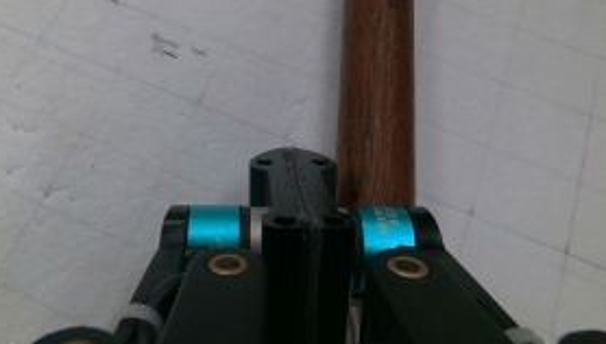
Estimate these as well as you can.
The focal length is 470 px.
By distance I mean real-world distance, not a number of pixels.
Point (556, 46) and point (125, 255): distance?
0.130 meters.
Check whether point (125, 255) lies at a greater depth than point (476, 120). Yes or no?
No.
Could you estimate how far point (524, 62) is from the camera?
0.139 meters.
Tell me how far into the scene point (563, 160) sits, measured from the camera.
0.130 meters.
